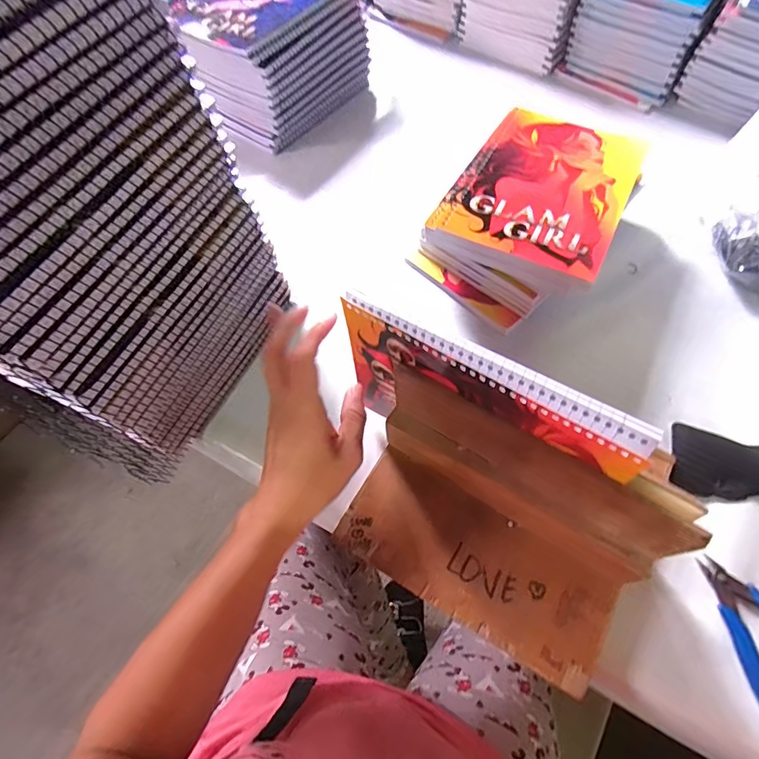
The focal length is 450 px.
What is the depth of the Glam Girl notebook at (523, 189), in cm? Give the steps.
Edges: (444, 194), (603, 263)
Real size ≈ 16.7 cm
Size in the image = sqrt((603 - 444)^2 + (263 - 194)^2) = 173 px
Depth = focal length * real size / size in the image = 450 * 16.7 / 173 = 43.4 cm
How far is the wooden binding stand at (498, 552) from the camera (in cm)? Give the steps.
Edges: (398, 369), (708, 543)
Real size ≈ 24.1 cm
Size in the image = sqrt((708 - 398)^2 + (543 - 369)^2) = 355 px
Depth = focal length * real size / size in the image = 450 * 24.1 / 355 = 30.5 cm
